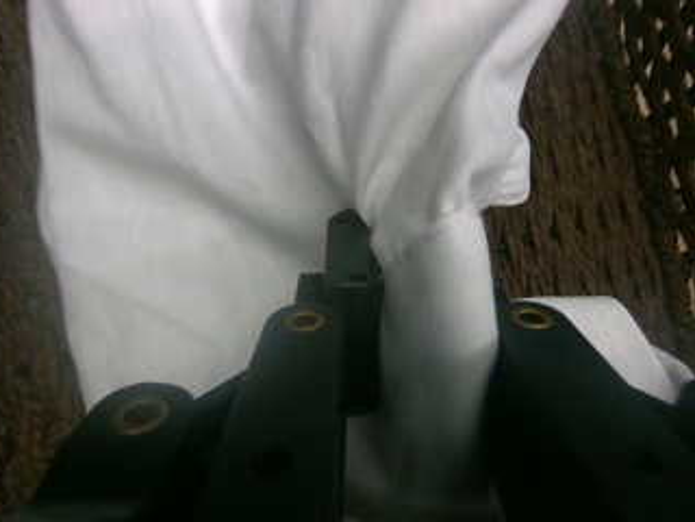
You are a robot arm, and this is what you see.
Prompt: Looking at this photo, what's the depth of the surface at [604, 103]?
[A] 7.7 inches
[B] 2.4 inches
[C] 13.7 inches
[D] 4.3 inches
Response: [A] 7.7 inches

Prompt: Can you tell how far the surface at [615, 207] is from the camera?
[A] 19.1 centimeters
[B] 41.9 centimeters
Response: [A] 19.1 centimeters

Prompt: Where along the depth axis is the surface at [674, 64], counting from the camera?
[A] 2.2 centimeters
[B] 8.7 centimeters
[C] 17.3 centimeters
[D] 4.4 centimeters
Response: [C] 17.3 centimeters

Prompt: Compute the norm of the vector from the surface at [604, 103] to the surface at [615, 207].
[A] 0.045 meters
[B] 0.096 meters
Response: [A] 0.045 meters

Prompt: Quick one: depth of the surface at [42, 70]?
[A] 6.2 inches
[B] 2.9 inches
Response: [A] 6.2 inches

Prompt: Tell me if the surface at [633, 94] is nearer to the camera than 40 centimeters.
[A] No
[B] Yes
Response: [B] Yes

